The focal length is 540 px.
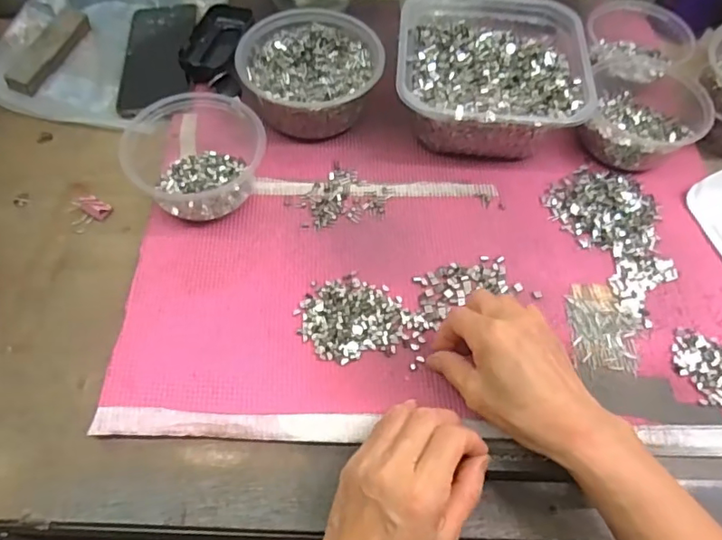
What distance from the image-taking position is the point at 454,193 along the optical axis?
50.9 cm

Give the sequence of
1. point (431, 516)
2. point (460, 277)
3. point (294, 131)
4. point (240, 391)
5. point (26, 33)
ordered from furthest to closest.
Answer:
point (26, 33), point (294, 131), point (460, 277), point (240, 391), point (431, 516)

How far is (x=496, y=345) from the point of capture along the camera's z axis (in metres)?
0.347

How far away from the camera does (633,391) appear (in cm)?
41.7

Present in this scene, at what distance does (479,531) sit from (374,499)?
106 millimetres

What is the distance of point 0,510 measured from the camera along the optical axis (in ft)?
1.196

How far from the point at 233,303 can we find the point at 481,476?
227 millimetres

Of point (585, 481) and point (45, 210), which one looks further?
point (45, 210)

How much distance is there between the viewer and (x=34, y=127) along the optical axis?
0.543m

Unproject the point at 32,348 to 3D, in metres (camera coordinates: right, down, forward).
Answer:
(-0.259, 0.062, 0.424)

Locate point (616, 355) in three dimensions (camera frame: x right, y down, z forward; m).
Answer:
(0.201, 0.067, 0.430)

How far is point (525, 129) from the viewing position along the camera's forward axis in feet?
1.564

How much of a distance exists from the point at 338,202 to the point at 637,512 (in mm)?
323

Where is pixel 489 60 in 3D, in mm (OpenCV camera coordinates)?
(128, -209, 545)

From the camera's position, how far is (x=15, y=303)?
0.441 metres

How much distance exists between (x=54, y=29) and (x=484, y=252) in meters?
0.512

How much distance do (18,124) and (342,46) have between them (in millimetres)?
335

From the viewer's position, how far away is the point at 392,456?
0.324 metres

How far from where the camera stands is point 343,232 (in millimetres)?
482

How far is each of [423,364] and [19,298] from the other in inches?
13.17

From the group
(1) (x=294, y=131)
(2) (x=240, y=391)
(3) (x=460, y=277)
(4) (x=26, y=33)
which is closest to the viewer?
(2) (x=240, y=391)

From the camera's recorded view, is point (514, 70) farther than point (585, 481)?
Yes

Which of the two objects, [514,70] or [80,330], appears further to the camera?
[514,70]
